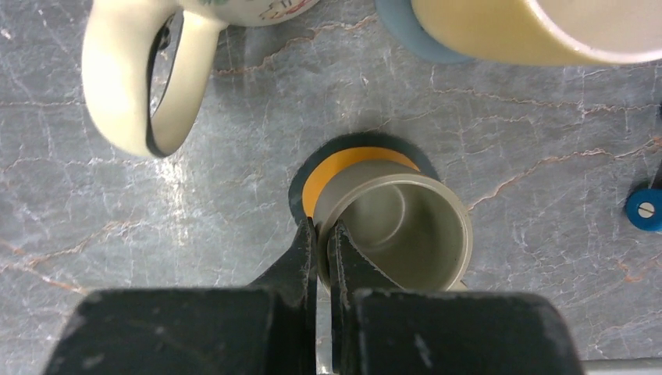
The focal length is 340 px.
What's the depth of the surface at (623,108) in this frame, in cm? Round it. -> 20 centimetres.
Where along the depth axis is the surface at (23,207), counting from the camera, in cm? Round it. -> It's 19 centimetres away.
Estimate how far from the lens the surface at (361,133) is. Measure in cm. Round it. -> Depth: 19 centimetres.
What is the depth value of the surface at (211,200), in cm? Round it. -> Depth: 20 centimetres.
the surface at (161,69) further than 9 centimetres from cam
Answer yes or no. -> yes
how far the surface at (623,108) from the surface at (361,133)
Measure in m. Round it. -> I get 0.16 metres.
